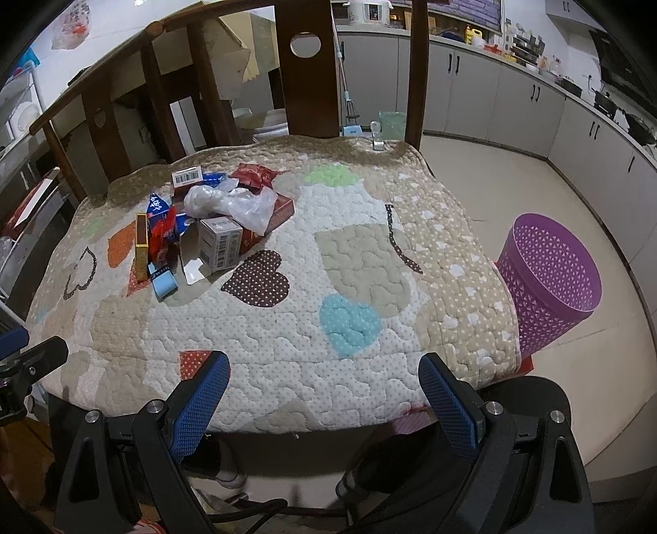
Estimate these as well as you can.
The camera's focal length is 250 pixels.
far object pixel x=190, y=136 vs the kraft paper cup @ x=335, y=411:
Can't see any kraft paper cup
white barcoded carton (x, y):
x=219, y=242
